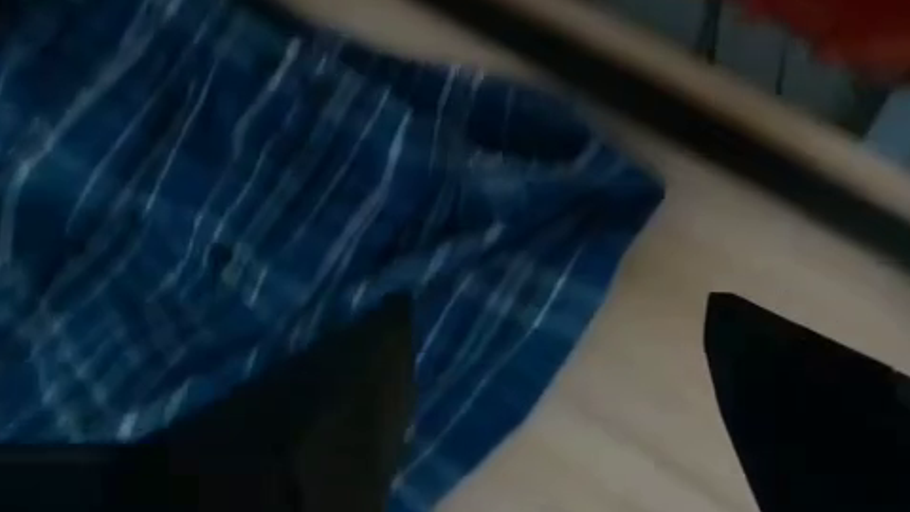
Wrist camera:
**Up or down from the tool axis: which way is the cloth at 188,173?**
The gripper should go down.

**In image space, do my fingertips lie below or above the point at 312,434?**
In the picture, the fingertips are above the point at 312,434.

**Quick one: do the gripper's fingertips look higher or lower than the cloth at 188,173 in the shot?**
The gripper's fingertips are lower in the shot.

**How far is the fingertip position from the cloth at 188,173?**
Estimated at 28.2 centimetres.

